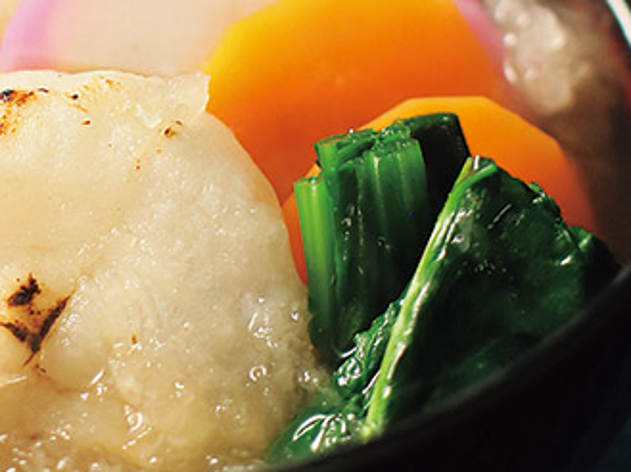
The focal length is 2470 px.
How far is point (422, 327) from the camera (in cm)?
19.7
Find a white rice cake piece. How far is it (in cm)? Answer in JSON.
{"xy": [33, 290], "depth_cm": 20.6}
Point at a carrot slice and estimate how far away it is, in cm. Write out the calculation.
Position in the image: (338, 66)
Endpoints: (208, 104), (468, 27)
Size in pixels = sqrt((468 - 208)**2 + (104 - 27)**2) = 271 px
Real size ~ 2.5 cm
Depth = focal length * real size / size in pixels = 2470 * 2.5 / 271 = 22.8 cm
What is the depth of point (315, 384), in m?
0.205
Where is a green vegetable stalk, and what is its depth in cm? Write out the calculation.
Position in the image: (442, 281)
Endpoints: (280, 457), (507, 173)
Size in pixels = sqrt((507 - 280)**2 + (457 - 173)**2) = 364 px
Real size ~ 2.9 cm
Depth = focal length * real size / size in pixels = 2470 * 2.9 / 364 = 19.7 cm
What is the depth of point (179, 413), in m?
0.200
